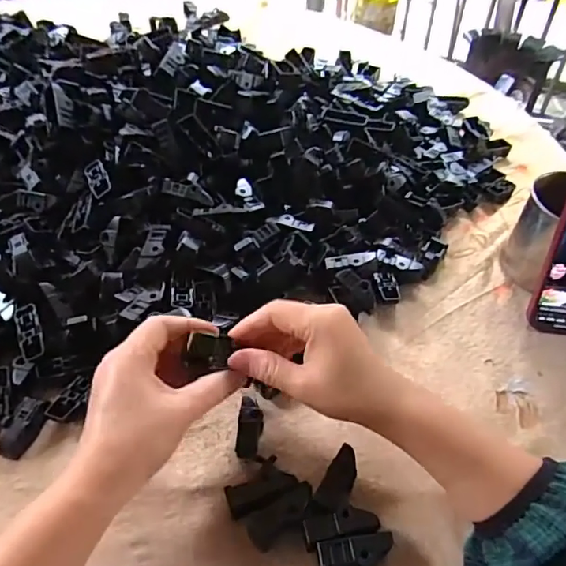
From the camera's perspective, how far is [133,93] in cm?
51.3

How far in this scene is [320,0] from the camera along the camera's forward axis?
2.537 metres

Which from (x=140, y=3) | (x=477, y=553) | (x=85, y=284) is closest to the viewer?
(x=477, y=553)

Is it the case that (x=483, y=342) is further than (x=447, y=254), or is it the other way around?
(x=447, y=254)

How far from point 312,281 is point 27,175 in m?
0.281

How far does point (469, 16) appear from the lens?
250.3 cm

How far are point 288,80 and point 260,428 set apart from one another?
39.7 centimetres

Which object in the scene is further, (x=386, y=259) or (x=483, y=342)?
(x=386, y=259)

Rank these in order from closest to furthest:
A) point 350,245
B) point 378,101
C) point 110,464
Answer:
point 110,464 → point 350,245 → point 378,101

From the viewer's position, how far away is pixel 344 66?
77.2 cm

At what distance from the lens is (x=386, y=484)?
1.122ft

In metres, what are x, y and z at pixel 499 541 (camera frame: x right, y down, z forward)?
(0.133, 0.159, 0.282)

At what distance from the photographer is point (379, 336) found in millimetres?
444

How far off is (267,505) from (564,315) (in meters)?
0.325

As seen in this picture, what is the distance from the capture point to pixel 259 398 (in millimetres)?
390

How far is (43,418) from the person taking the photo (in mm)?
363

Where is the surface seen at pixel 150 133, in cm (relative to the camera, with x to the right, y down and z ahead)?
(-12.6, -14.2, 50.4)

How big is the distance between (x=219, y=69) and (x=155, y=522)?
1.580 ft

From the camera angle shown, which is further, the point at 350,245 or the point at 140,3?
the point at 140,3

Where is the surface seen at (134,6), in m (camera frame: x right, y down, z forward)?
(-0.265, -0.497, 0.970)

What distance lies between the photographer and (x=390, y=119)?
612mm

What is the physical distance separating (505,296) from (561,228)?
93mm

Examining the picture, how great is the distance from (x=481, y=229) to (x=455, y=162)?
0.117 meters
